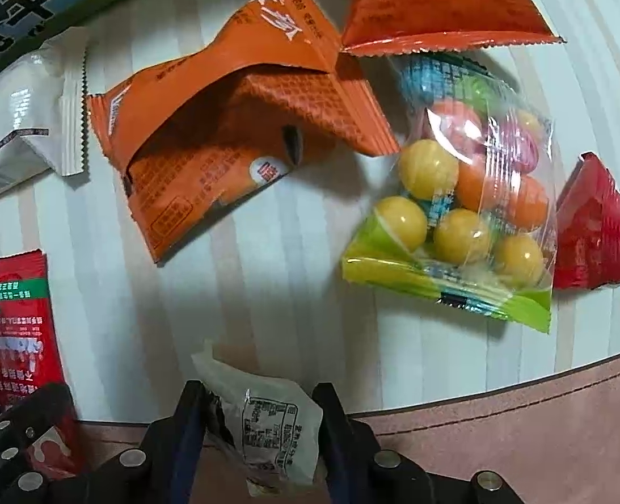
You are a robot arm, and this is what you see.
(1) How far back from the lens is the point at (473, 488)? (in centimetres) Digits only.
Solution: 6.1
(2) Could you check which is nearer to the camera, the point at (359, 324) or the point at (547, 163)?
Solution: point at (547, 163)
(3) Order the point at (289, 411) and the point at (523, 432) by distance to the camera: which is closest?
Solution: point at (289, 411)
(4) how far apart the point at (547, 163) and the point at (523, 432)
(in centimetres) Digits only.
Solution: 12.1
